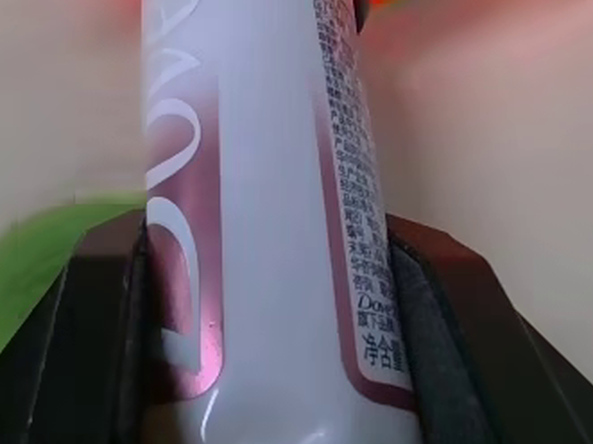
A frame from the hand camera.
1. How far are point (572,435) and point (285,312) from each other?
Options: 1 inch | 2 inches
1 inch
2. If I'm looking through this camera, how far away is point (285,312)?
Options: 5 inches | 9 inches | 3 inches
3 inches
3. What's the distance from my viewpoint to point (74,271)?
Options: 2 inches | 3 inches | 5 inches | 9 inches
3 inches
